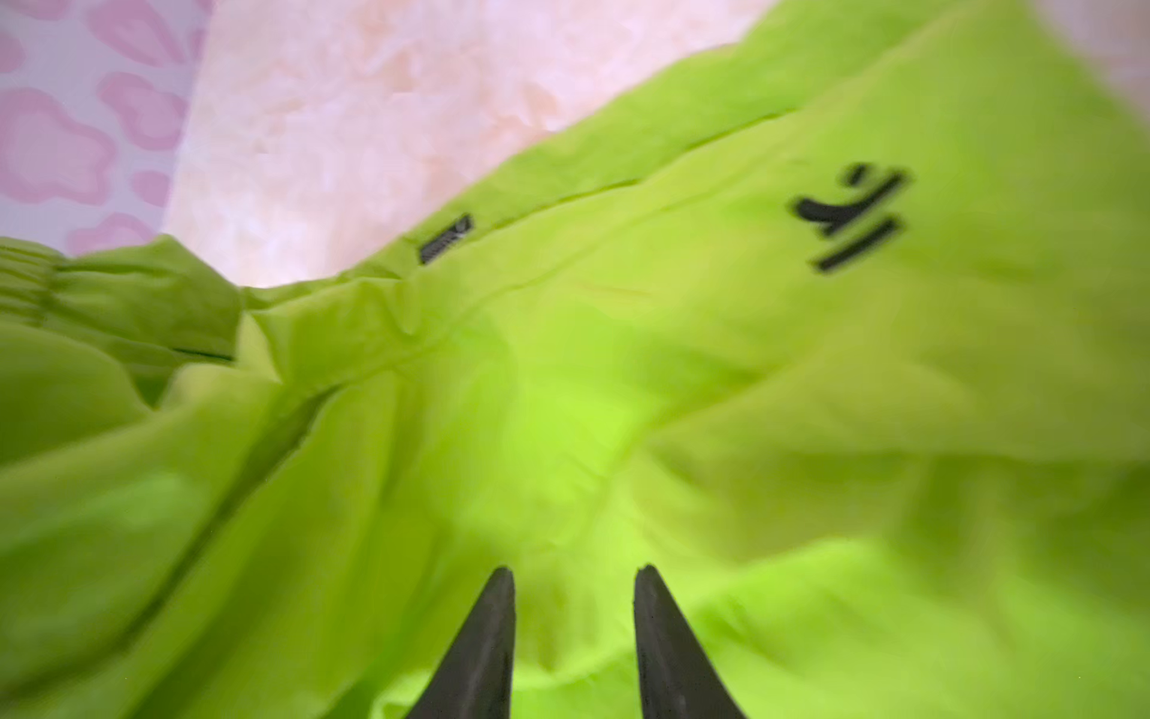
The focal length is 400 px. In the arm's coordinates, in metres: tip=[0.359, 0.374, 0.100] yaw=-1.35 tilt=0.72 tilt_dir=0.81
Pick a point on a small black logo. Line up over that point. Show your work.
Small black logo: at (465, 223)
Where the gripper would land: (635, 527)
Offset right in the picture ≈ -0.095 m
Offset up in the picture ≈ 0.133 m
Picture right, in the arm's axes = (cos(yaw), sin(yaw)) = (cos(-1.35), sin(-1.35)) = (0.219, -0.976)
Picture up, in the arm's axes = (-sin(yaw), cos(yaw)) = (0.976, 0.219)
Move = offset right × picture right + offset up × picture up = -0.095 × (0.219, -0.976) + 0.133 × (0.976, 0.219) = (0.109, 0.122) m
Goal = tip + move = (0.359, 0.374) + (0.109, 0.122) = (0.468, 0.496) m
Length of the move = √(0.109² + 0.122²) = 0.164 m
Lined up already (within 0.02 m)? 0.164 ≥ 0.02, so no
